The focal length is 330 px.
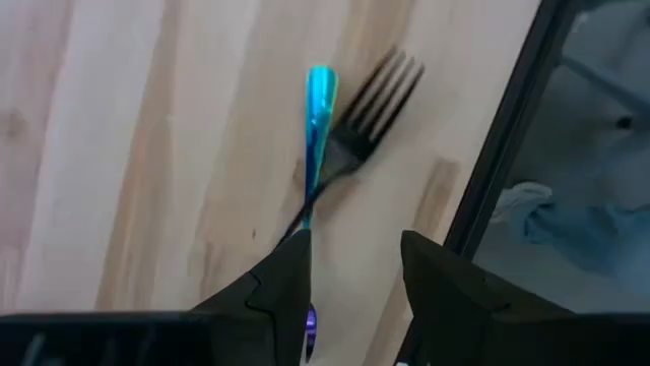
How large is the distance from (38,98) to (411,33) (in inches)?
8.01

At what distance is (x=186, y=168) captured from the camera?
0.184 metres

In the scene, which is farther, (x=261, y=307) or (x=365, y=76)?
(x=365, y=76)

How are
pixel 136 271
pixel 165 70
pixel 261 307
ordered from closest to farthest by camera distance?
1. pixel 261 307
2. pixel 165 70
3. pixel 136 271

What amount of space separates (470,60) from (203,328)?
0.619 ft

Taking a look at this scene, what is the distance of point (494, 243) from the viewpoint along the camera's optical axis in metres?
0.205

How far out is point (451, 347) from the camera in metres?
0.073

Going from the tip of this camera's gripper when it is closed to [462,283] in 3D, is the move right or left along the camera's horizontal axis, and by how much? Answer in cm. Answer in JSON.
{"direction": "right", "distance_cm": 1.9}

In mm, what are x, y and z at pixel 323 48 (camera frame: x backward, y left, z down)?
(-175, 2, -73)

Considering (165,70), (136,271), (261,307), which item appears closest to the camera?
(261,307)

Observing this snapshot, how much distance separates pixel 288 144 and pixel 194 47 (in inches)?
2.79

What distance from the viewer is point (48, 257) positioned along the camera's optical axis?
0.629 feet

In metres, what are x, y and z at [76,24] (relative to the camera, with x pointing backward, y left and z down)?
(-0.169, 0.131, -0.084)

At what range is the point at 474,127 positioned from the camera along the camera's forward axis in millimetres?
184

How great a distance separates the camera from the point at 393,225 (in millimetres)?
194

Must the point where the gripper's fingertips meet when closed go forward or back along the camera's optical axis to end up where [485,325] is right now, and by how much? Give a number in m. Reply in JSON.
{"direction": "back", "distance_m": 0.049}

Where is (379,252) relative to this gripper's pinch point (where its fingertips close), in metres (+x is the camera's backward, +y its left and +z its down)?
(-0.088, -0.021, 0.021)

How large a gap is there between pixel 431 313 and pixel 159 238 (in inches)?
6.51

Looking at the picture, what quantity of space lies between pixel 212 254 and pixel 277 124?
0.281ft

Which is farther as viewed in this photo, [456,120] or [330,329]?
[330,329]

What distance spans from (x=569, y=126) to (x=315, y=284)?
0.179 metres

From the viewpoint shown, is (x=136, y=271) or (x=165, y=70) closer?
(x=165, y=70)

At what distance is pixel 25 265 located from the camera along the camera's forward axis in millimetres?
192

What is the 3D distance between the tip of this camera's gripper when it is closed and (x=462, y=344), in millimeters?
47

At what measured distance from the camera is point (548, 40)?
175 mm

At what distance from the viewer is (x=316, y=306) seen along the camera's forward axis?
20.3 cm

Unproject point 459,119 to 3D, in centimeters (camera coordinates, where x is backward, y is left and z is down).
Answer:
(-18.3, -7.4, -3.7)
